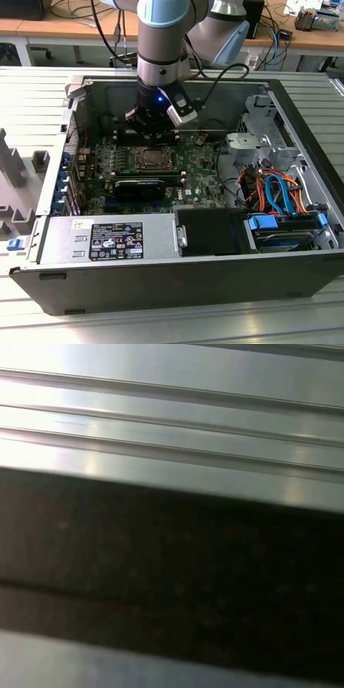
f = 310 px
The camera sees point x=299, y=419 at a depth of 19.5 cm.
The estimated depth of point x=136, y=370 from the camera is 19.5 cm.
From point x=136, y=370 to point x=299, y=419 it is 10.6 cm.
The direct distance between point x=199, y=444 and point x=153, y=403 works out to 3.9 cm.
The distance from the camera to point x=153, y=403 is 19.6 cm.
